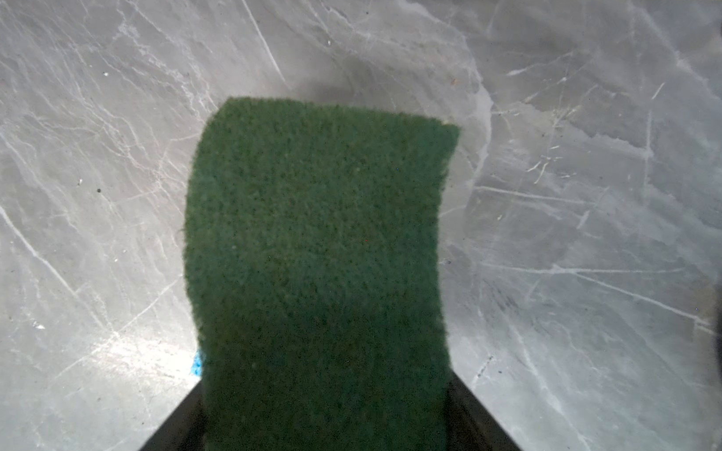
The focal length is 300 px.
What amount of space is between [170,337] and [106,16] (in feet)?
0.514

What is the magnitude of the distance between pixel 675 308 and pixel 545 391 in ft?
0.290

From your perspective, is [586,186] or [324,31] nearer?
[324,31]

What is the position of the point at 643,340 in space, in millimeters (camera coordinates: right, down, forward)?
(158, 60, 186)

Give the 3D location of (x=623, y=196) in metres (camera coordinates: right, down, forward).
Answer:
(0.147, -0.016, 0.183)

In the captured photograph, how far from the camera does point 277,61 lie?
15.0cm

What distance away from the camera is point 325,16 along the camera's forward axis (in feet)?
0.502

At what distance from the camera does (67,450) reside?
0.139 m

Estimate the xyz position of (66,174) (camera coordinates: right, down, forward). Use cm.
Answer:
(-14.8, -2.4, 13.5)

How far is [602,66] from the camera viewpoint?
0.179 metres

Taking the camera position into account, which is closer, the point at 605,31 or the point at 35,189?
the point at 35,189

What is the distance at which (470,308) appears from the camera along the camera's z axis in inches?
6.69

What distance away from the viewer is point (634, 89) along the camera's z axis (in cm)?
18.2

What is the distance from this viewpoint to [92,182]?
137 mm

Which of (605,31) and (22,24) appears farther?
(605,31)

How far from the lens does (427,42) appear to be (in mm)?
162

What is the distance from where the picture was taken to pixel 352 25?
0.511 feet

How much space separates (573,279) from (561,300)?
0.013 meters

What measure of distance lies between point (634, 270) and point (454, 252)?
0.106m

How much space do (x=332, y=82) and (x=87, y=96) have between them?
0.124 meters

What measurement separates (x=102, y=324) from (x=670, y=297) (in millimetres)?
309
